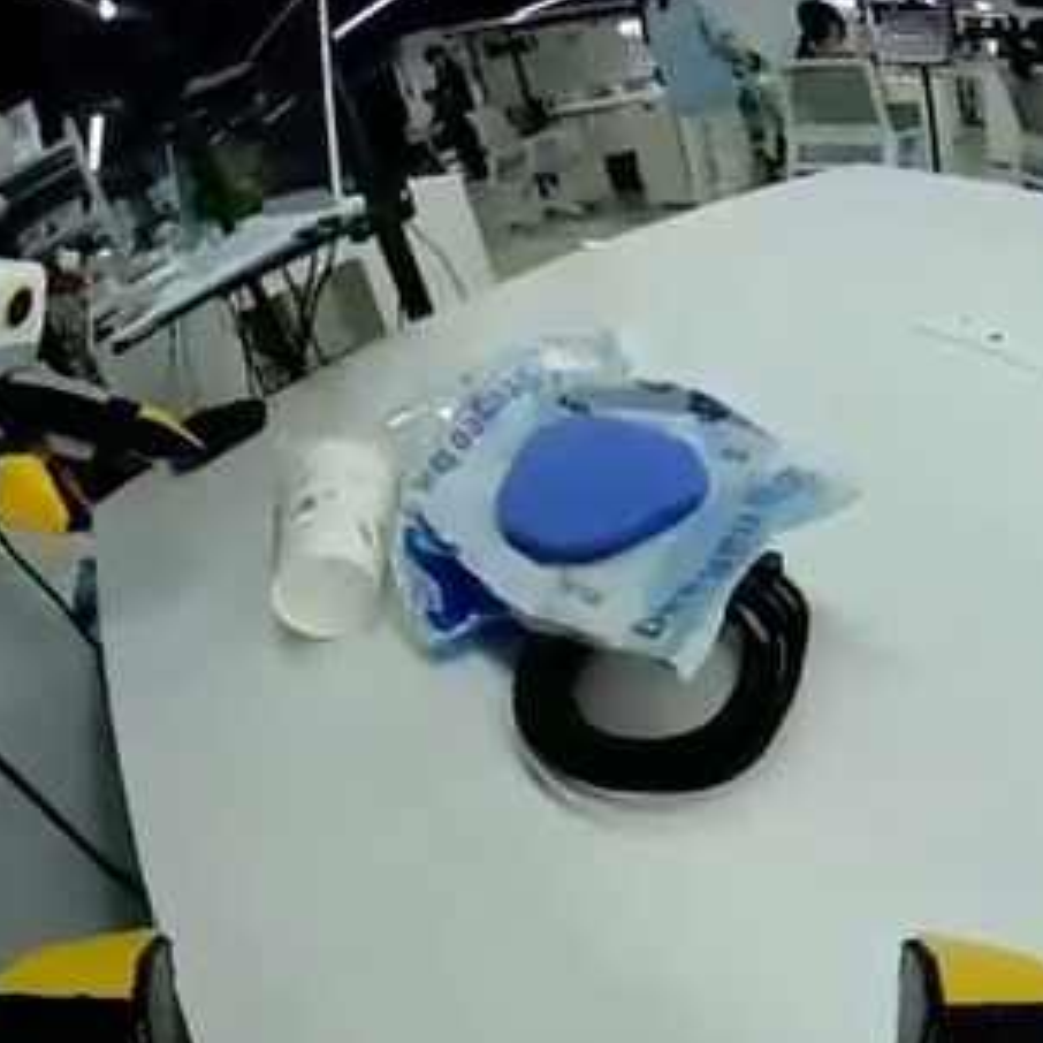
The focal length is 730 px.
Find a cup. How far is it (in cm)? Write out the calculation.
Pixel: (333, 512)
Edge pixels: (276, 532), (386, 545)
Apparent span = √((386 - 276)² + (545 - 532)²) = 111 px
Real span ≈ 5.3 cm
Depth = focal length × real span / apparent span = 730 × 5.3 / 111 = 34.9 cm
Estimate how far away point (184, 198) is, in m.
1.193
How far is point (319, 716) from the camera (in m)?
0.312
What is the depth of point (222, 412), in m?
0.612
